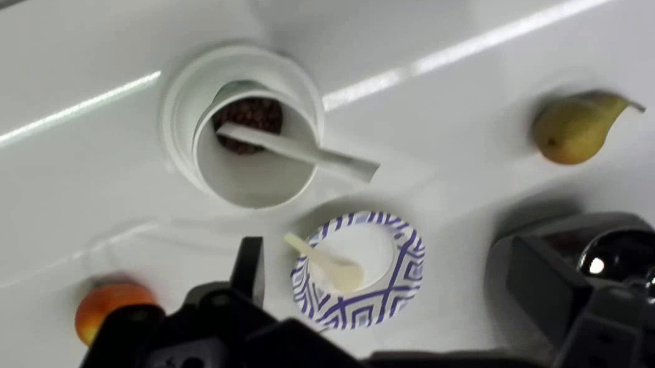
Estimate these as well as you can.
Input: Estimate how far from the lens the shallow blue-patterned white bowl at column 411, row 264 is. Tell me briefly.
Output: About 51.5 centimeters.
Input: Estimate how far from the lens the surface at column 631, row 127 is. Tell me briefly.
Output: About 52.7 centimeters.
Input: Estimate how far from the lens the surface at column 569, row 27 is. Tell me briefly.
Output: About 45.8 centimeters.
